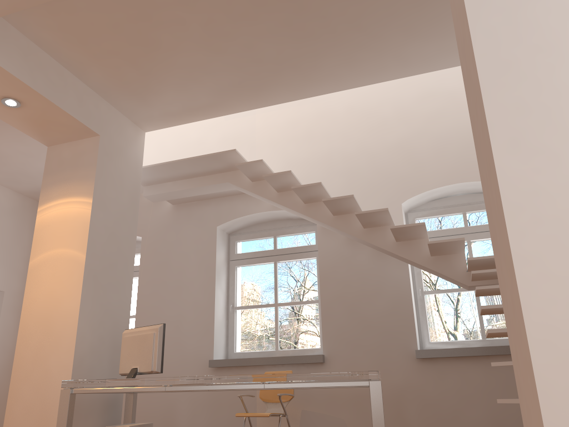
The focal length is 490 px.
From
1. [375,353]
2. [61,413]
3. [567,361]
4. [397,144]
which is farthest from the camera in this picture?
[397,144]

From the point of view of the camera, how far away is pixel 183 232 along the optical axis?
6.36 m

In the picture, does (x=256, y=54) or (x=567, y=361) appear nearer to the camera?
(x=567, y=361)

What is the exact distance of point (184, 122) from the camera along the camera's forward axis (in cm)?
531

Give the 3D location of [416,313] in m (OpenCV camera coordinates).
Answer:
(1.46, 1.11, 5.43)

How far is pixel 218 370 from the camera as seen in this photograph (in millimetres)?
5611

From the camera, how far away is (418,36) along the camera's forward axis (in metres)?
4.11

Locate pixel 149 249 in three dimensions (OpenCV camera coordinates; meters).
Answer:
(-1.76, 0.48, 6.45)

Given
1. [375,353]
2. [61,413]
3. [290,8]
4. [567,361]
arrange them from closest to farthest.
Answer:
[567,361] < [61,413] < [290,8] < [375,353]

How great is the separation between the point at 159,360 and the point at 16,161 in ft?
12.2

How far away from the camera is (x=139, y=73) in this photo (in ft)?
14.7

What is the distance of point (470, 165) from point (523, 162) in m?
4.31

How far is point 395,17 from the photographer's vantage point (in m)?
3.89

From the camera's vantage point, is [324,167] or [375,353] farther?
[324,167]

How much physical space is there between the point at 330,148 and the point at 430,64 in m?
1.84

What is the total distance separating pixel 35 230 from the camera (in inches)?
182

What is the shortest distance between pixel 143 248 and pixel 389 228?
3366 mm

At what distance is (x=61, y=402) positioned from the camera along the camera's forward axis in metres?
3.46

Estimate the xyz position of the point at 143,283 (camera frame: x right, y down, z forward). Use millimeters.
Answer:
(-1813, 894, 6317)

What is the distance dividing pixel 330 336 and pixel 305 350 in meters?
0.52

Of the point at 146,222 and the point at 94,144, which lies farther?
the point at 146,222

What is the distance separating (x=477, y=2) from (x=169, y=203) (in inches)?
216

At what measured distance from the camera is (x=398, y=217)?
5487mm
